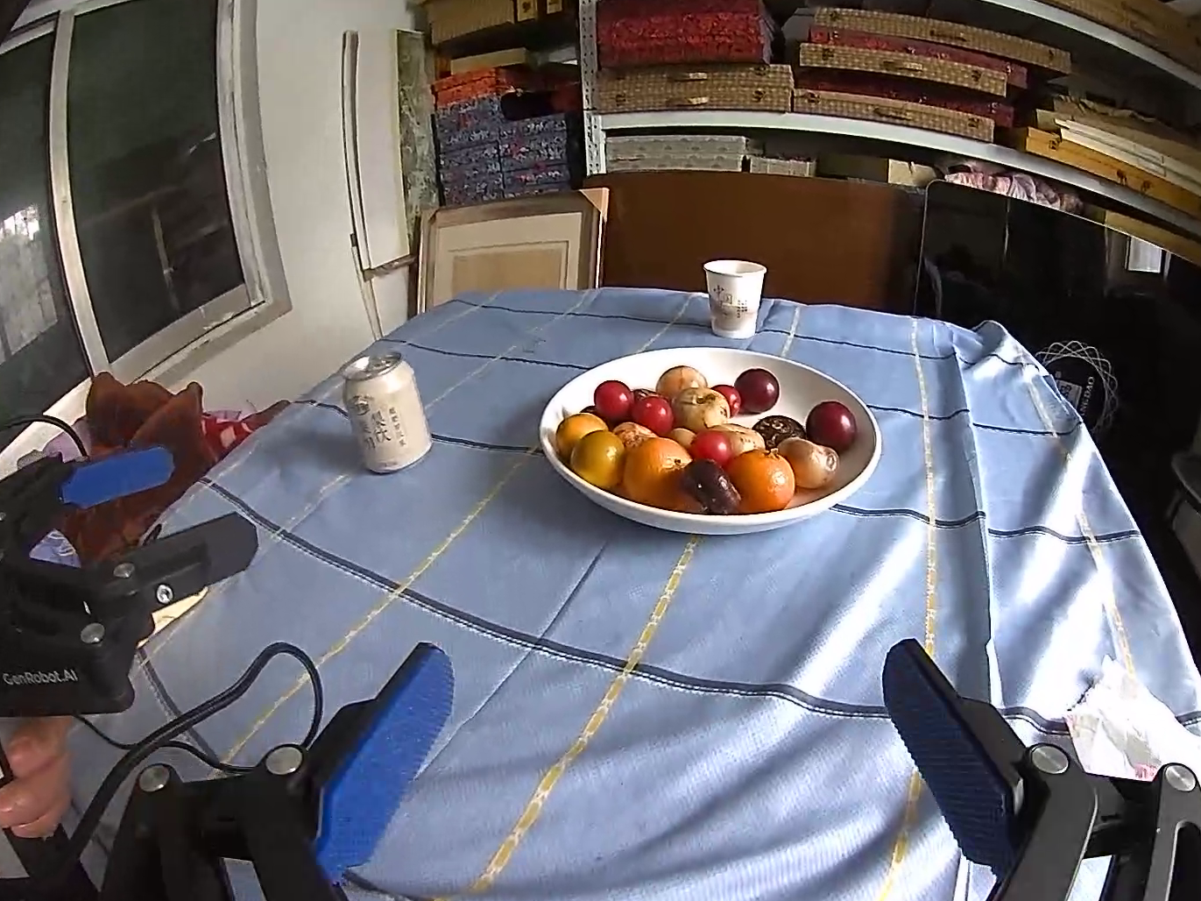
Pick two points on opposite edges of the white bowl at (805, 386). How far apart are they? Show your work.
True size ≈ 25.0 cm
Opposite edges: (540, 441), (880, 441)
Size in the image = 880 - 540 = 340 px
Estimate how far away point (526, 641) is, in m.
0.282
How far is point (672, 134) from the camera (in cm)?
125.7
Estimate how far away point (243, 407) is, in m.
1.092
